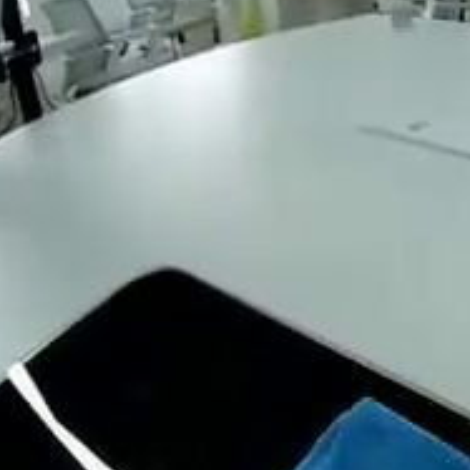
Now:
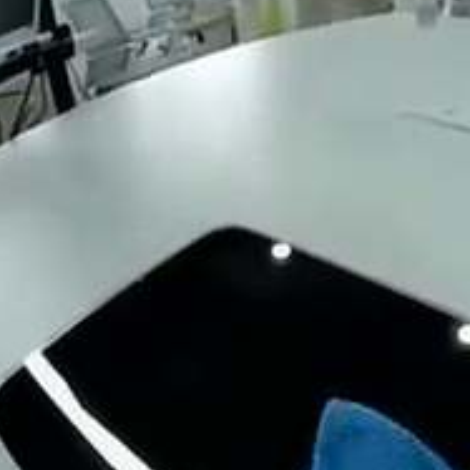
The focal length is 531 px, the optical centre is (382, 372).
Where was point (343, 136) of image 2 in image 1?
[308, 155]
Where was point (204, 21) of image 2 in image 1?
[186, 22]
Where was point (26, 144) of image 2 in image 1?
out of view
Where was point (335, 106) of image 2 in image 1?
[303, 120]
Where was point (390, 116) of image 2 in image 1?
[360, 132]
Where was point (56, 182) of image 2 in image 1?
[16, 202]
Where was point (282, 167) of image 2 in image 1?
[243, 190]
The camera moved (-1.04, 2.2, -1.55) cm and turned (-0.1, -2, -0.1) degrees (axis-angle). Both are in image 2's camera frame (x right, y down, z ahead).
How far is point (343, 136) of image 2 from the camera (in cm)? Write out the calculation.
Same point in image 1: (308, 155)
Lens distortion: too large to triangulate
Depth ≈ 37.7 cm
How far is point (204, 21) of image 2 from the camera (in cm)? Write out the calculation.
Same point in image 1: (186, 22)
Lens distortion: too large to triangulate
Depth ≈ 334.4 cm
